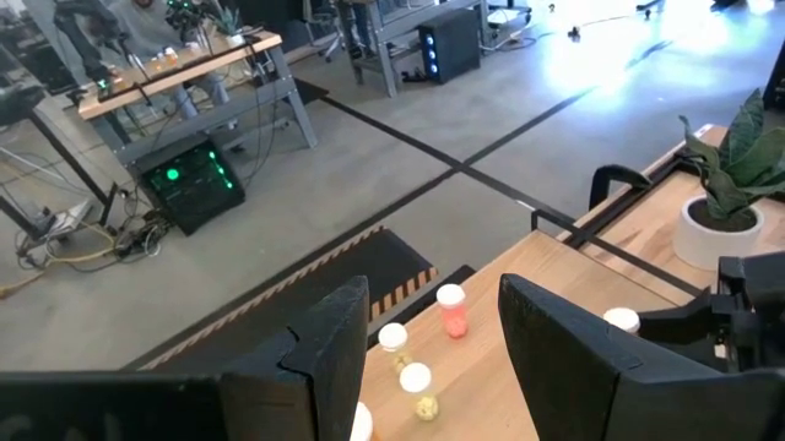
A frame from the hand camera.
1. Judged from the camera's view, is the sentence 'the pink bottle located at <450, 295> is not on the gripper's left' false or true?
true
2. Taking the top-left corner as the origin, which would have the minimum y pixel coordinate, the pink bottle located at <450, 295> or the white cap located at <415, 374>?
the pink bottle
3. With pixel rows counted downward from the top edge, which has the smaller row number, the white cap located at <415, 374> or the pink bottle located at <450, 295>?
the pink bottle
